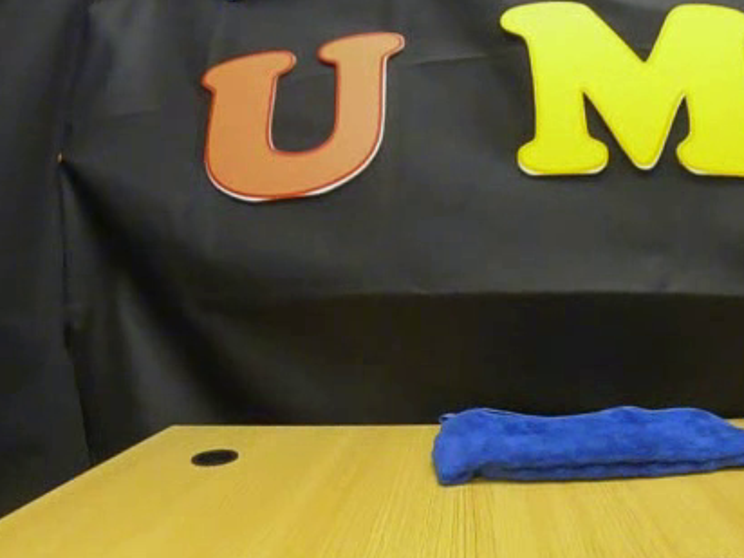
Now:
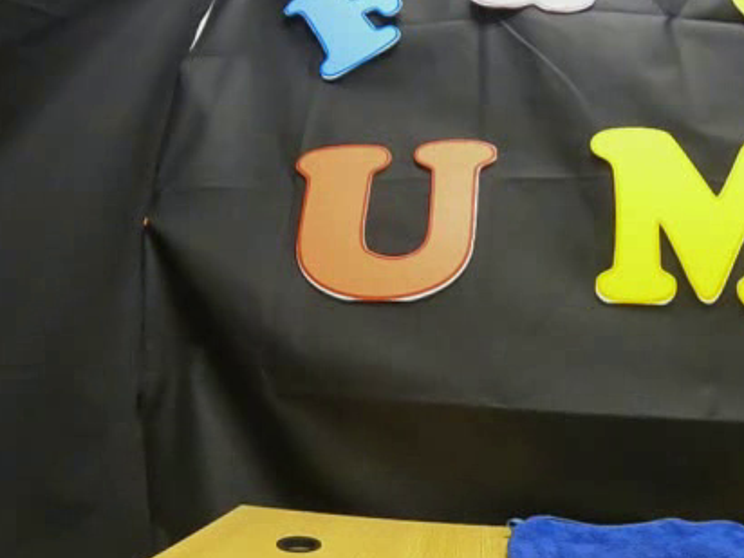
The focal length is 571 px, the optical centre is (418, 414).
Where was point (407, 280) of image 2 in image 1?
[317, 174]
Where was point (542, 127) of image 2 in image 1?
[452, 14]
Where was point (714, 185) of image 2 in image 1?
[640, 51]
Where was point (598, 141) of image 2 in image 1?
[509, 17]
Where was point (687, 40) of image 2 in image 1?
out of view
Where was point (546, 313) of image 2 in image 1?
[468, 192]
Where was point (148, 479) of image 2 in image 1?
[84, 411]
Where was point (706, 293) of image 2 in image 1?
[643, 159]
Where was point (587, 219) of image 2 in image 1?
[504, 94]
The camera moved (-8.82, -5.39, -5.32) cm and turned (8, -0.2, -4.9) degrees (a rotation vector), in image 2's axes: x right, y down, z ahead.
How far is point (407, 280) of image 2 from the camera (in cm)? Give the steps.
Match in image 1: (317, 174)
Lens distortion: too large to triangulate
Depth ≈ 78.3 cm
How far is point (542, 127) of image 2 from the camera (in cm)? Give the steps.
Match in image 1: (452, 14)
Lens distortion: too large to triangulate
Depth ≈ 73.1 cm
